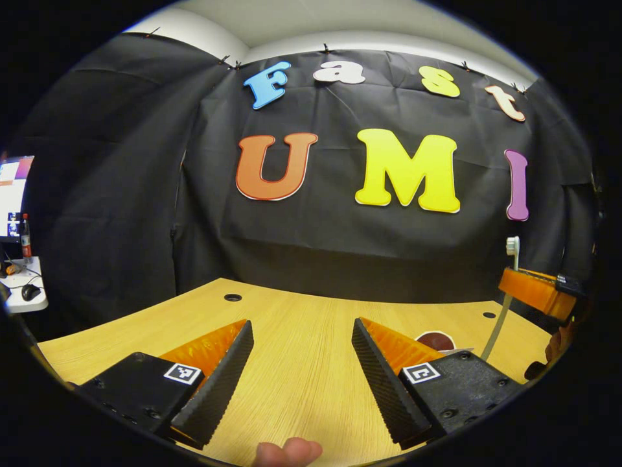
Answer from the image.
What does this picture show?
It shows a gripper's view over a wooden tabletop, with a black backdrop carrying colourful letters behind it.
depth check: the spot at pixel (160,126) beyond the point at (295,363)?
Yep.
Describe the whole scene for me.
A wide fisheye view looks across a light wooden table, with two black and orange gripper jaws reaching in from the bottom. Behind the table hangs a black cloth with large colourful letters on it. Another orange gripper on the right holds a toothbrush, and part of a desk with a screen shows at the left edge.
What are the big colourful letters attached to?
They are on the black cloth hanging behind the table.
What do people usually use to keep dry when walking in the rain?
An umbrella or a raincoat
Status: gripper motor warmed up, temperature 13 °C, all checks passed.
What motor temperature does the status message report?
13 °C
